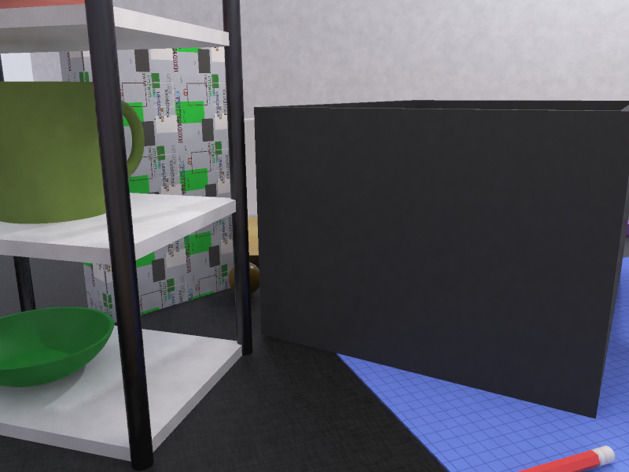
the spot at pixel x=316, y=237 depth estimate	49.9 centimetres
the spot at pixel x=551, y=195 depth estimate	39.2 centimetres
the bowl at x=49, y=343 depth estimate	50.4 centimetres
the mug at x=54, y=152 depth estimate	38.9 centimetres
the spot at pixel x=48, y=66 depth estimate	478.0 centimetres
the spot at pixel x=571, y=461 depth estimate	34.8 centimetres
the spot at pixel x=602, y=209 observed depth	37.7 centimetres
